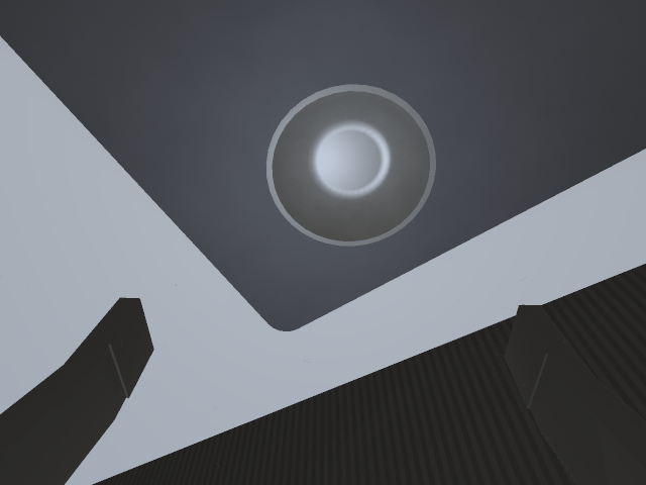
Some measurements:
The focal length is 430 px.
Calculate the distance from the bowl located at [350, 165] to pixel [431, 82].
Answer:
about 0.059 m
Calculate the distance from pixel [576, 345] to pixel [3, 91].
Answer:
about 0.574 m
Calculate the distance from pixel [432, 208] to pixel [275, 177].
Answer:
about 0.096 m
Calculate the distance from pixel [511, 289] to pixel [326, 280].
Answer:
about 0.123 m
